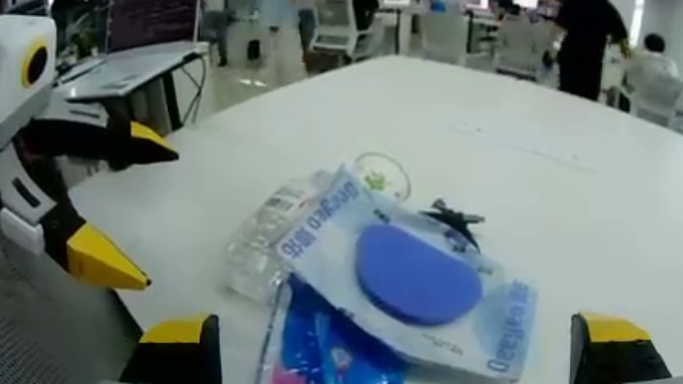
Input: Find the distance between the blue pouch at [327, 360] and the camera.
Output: 17.7cm.
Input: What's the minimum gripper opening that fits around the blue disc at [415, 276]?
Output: 10.0cm.
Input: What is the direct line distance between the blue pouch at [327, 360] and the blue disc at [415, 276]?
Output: 9.8cm.
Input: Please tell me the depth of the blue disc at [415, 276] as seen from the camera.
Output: 24.5cm.
